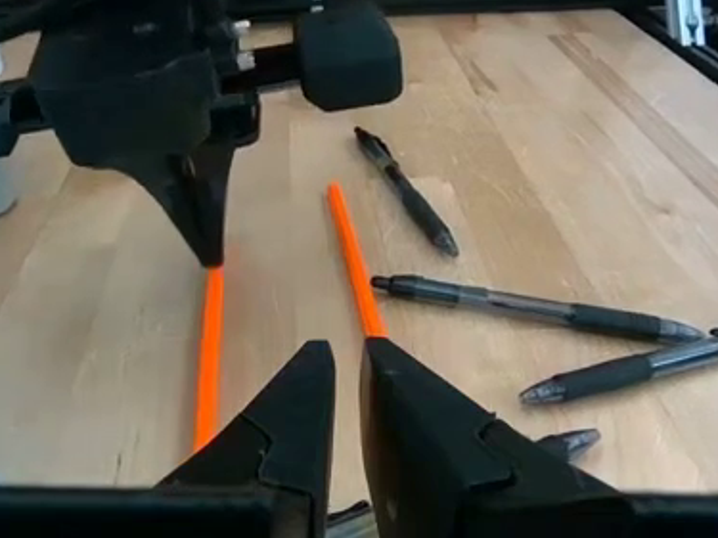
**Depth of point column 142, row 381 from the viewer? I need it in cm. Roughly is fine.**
Roughly 25cm

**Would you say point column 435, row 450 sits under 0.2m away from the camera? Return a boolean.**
True

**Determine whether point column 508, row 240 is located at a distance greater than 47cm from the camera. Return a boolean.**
False

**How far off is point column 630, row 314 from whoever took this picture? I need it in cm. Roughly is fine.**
Roughly 28cm

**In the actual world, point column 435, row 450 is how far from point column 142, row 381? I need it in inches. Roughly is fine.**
Roughly 8in

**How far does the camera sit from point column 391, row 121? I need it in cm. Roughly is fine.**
Roughly 44cm

